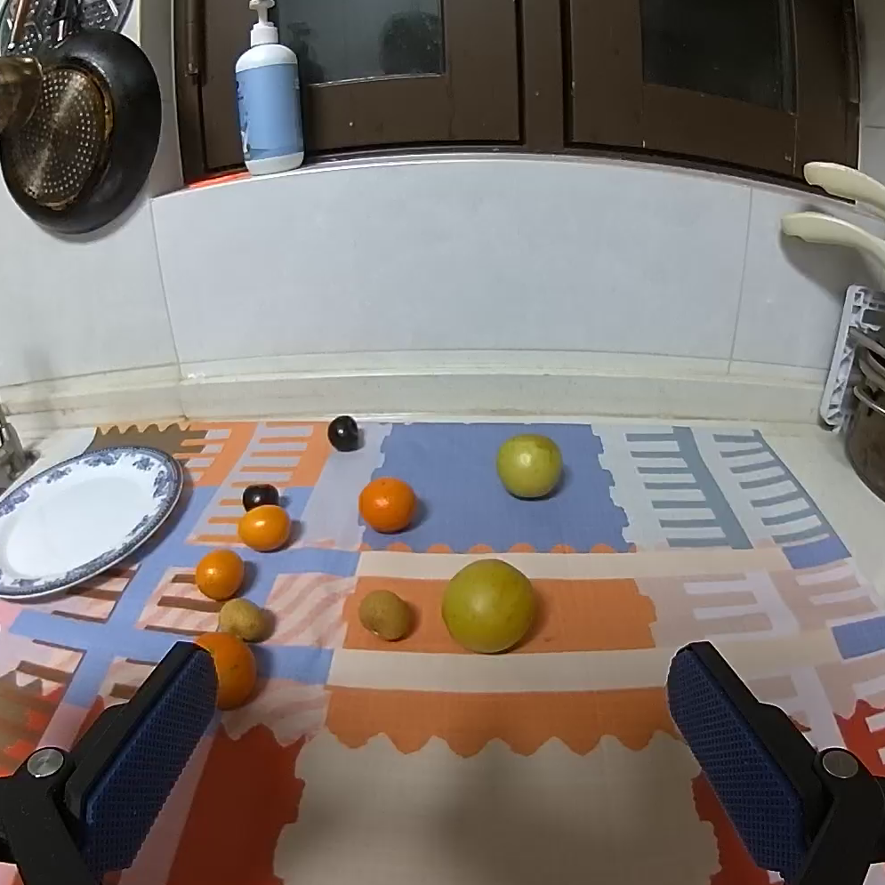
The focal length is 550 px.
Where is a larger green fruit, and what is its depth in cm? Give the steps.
Position in the image: (486, 607)
Opposite edges: (455, 639), (521, 573)
Apparent size = √((521 − 455)² + (639 − 573)²) = 93 px
True size ≈ 4.8 cm
Depth = focal length × true size / apparent size = 550 × 4.8 / 93 = 28.4 cm
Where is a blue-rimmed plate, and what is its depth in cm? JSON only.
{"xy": [81, 514], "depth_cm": 40.6}
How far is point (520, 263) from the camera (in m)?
0.466
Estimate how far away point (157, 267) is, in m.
0.476
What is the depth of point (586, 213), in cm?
43.5
